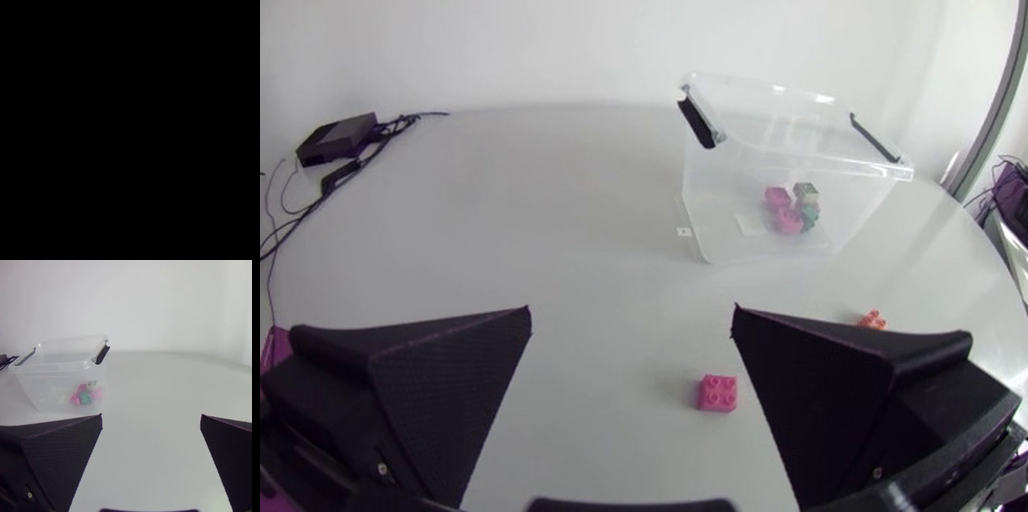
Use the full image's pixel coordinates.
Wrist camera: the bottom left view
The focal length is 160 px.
How far into the scene is point x=136, y=462, counting from the camera?
Answer:
Roughly 31.4 cm.
Depth of the container at pixel x=40, y=382 from the viewer?
Answer:
Roughly 38.4 cm.
Can you measure point x=51, y=412 to point x=205, y=374?
Answer:
Roughly 55.9 cm.
